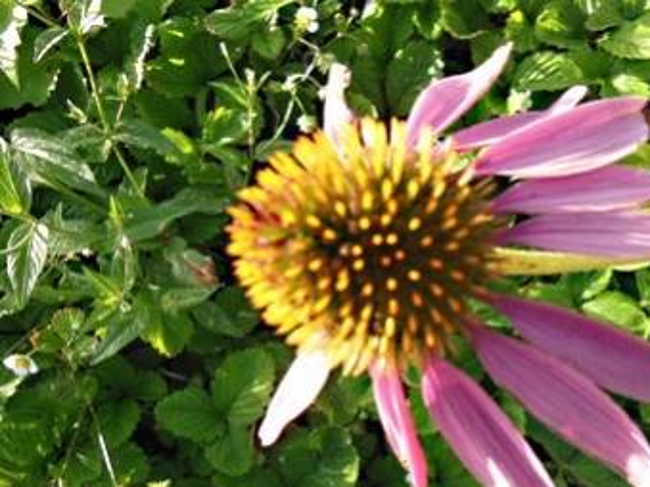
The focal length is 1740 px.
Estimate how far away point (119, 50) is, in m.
0.315
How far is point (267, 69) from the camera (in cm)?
31.8
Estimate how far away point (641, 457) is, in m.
0.243
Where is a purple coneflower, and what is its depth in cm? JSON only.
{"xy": [443, 254], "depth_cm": 24.2}
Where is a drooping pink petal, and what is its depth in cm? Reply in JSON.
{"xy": [622, 236], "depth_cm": 24.1}
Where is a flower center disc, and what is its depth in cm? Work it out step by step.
Location: (365, 244)
Opposite edges: (231, 240), (491, 248)
Span in pixels = sqrt((491 - 231)**2 + (248 - 240)**2) = 260 px
True span ~ 3.6 cm
Distance from the camera = focal length * true span / span in pixels = 1740 * 3.6 / 260 = 24.1 cm
